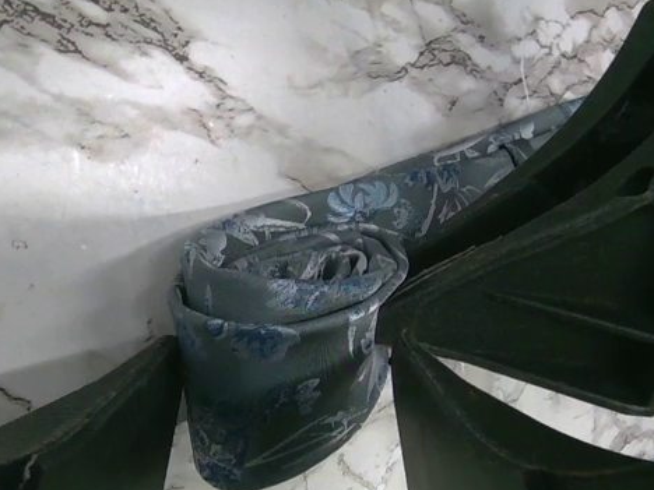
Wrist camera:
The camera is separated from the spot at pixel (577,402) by 31.2 cm.
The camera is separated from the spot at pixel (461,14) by 23.7 cm.
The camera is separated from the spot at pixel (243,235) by 16.0 cm.
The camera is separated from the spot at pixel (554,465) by 6.4 cm.
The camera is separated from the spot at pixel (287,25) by 18.1 cm.
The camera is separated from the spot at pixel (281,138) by 18.0 cm.
